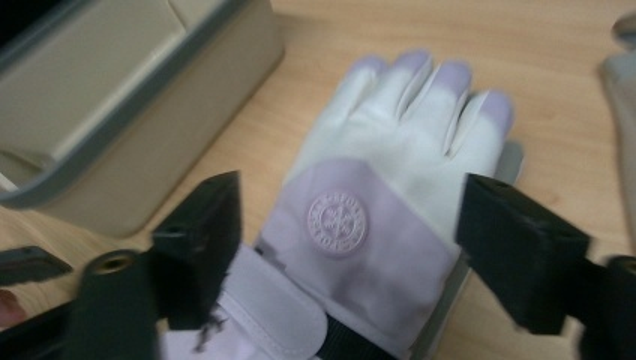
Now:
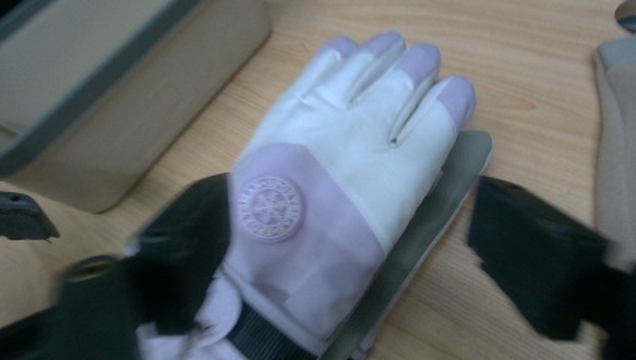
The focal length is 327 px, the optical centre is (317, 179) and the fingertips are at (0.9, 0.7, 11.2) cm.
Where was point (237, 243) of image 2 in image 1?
[311, 259]
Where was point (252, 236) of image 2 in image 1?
[325, 251]
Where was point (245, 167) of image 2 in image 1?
[303, 183]
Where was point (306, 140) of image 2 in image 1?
[364, 155]
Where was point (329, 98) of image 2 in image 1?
[377, 114]
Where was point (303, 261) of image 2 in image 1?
[374, 272]
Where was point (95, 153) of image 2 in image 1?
[123, 177]
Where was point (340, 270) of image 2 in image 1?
[411, 279]
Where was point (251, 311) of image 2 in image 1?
[338, 324]
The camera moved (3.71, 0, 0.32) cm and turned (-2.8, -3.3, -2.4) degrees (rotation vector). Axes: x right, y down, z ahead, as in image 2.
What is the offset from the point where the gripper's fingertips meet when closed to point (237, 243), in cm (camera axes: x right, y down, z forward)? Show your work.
In image 1: (311, 259)
Lens distortion: small
Without the rotation = (311, 259) rotated by (2.8, 3.3, 2.4) degrees = (327, 242)
Disparity in x = 327 - 237 = 90 px
Pixels from centre = 327 - 317 = 10 px
Depth = (focal length · move right - pixels from centre · move ahead) / disparity = (327 · 3.71 - 10 · 0.32) / 90 = (1213.17 - 3.2) / 90 = 1209.97 / 90 = 13.4 cm
Right of the camera = (x - centre x) · depth / focal length = (237 - 317) · 13.4 / 327 = -3.3 cm
Down from the camera = (y - centre y) · depth / focal length = (243 - 179) · 13.4 / 327 = 2.6 cm
Offset = (right, down, depth) - fingertips = (-3.3, 2.6, 13.4) - (0.9, 0.7, 11.2) = (-4.2, 1.9, 2.2) cm
Would the fingertips close on that exact spot? no
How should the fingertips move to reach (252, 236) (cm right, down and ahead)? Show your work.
In image 1: (325, 251)
Lens distortion: small
Without the rotation = (325, 251) rotated by (2.8, 3.3, 2.4) degrees = (341, 235)
Disparity in x = 341 - 252 = 89 px
Pixels from centre = 341 - 317 = 24 px
Depth = (focal length · move right - pixels from centre · move ahead) / disparity = (327 · 3.71 - 24 · 0.32) / 89 = (1213.17 - 7.68) / 89 = 1205.49 / 89 = 13.5 cm
Right of the camera = (x - centre x) · depth / focal length = (252 - 317) · 13.5 / 327 = -2.7 cm
Down from the camera = (y - centre y) · depth / focal length = (236 - 179) · 13.5 / 327 = 2.4 cm
Offset = (right, down, depth) - fingertips = (-2.7, 2.4, 13.5) - (0.9, 0.7, 11.2) = (-3.6, 1.7, 2.3) cm
Would the fingertips close on that exact spot? no
